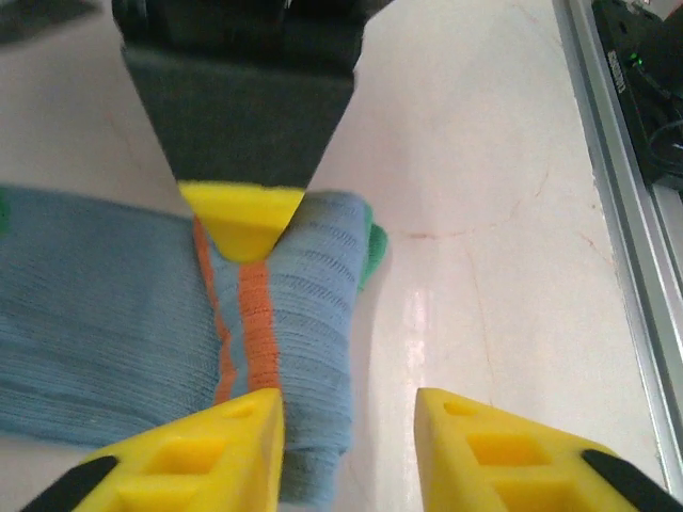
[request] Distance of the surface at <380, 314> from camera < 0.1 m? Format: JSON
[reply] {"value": false}
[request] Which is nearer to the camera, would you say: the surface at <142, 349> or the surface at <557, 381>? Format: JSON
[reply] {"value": "surface at <142, 349>"}
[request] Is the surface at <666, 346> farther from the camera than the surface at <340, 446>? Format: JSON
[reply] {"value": true}
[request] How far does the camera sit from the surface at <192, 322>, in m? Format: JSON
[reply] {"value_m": 0.152}
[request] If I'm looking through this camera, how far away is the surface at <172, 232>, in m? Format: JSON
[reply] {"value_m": 0.164}
